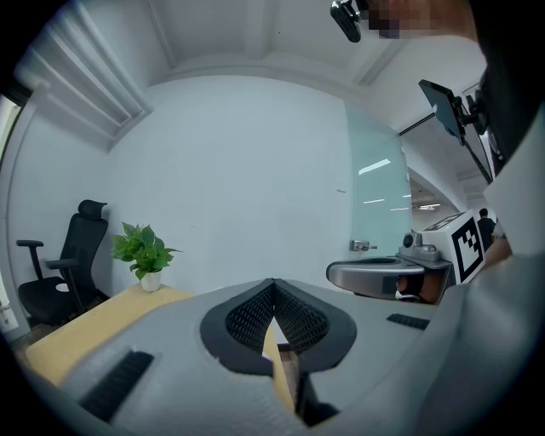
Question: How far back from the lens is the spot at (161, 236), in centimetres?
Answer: The camera sees the spot at (161, 236) at a depth of 76.6 centimetres.

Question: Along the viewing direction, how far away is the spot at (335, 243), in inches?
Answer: The z-distance from the camera to the spot at (335, 243) is 35.5 inches.

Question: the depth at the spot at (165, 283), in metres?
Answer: Seen from the camera, the spot at (165, 283) lies at a depth of 0.740 metres.

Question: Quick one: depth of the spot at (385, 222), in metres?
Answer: The spot at (385, 222) sits 0.920 metres from the camera.

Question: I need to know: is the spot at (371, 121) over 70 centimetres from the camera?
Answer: Yes.

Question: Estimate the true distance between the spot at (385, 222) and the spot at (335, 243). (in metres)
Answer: distance from the spot at (385, 222) to the spot at (335, 243) is roughly 0.538 metres

